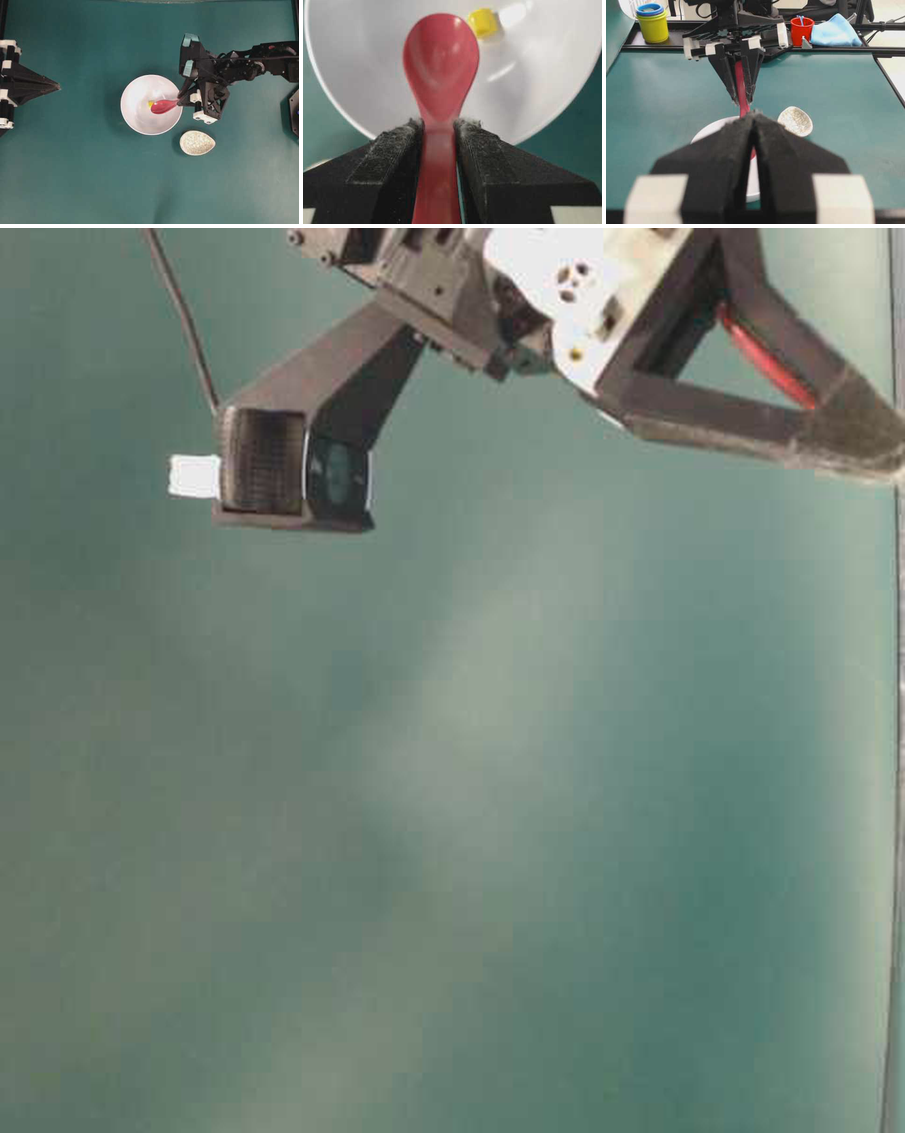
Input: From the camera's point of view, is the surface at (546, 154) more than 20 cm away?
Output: Yes
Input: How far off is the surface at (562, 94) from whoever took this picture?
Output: Approx. 19.7 cm
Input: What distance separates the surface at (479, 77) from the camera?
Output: Approx. 24.4 cm
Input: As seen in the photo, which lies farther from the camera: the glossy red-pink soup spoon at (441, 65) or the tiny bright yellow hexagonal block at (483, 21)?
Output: The tiny bright yellow hexagonal block
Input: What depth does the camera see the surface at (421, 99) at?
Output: Approx. 15.4 cm
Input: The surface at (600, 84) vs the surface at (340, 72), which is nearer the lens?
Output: The surface at (340, 72)
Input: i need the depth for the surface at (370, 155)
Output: Approx. 10.4 cm
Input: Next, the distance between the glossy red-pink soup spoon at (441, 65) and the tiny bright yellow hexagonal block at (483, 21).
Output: Approx. 7.7 cm
